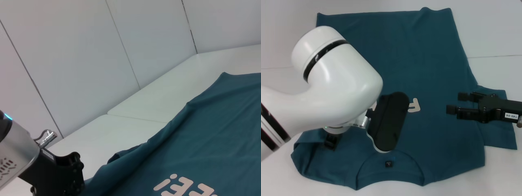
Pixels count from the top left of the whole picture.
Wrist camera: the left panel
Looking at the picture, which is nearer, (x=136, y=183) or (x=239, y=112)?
(x=136, y=183)

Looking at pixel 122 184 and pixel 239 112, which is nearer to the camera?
pixel 122 184

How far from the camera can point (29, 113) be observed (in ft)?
2.75

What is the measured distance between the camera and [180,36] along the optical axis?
1174 mm

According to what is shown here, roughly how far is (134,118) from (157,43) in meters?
0.45

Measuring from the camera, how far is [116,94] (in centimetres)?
101.5

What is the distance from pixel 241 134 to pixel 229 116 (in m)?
0.09

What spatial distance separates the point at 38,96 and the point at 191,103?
1.677 feet

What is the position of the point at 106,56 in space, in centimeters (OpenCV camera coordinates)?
(-10.4, -16.5, 97.1)

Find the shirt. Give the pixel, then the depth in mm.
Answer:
(220, 138), 511 mm

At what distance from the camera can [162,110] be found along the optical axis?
767mm

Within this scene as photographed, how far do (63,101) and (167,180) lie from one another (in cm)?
56.2

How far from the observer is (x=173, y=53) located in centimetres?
116.5

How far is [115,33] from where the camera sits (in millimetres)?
982

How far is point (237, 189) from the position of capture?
1.230 feet

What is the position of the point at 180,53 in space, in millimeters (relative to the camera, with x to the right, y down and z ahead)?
(227, -217, 1189)

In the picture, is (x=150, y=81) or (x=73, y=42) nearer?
(x=73, y=42)

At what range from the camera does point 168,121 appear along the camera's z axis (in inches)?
26.80
